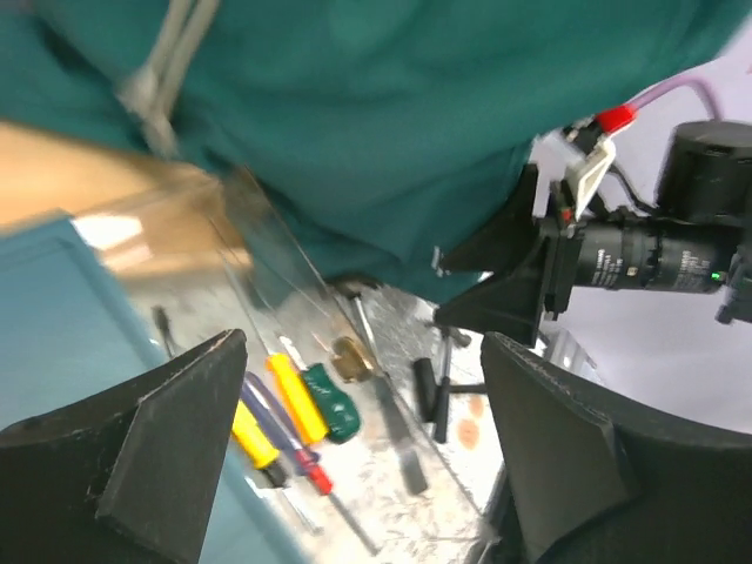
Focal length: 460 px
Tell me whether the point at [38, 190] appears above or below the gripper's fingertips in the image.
Above.
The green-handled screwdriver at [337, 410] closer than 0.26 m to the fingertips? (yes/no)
Yes.
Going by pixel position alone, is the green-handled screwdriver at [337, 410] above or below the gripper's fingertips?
Below.
